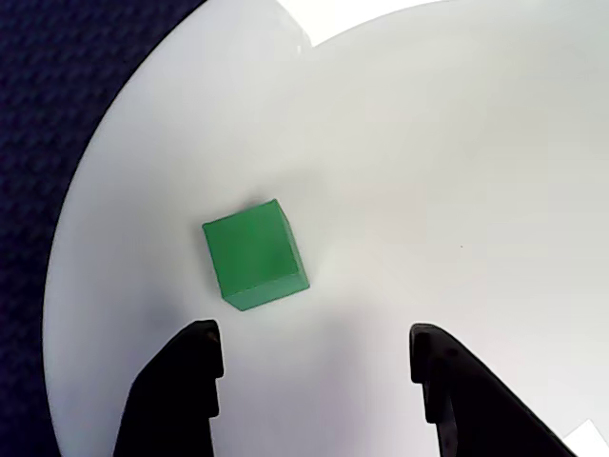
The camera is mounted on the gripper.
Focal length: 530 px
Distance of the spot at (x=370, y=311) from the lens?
0.142 m.
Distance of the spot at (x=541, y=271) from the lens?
0.145 m.
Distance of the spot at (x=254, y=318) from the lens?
0.140 m.
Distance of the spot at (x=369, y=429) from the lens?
0.133 m.
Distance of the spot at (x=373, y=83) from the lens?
0.156 m.
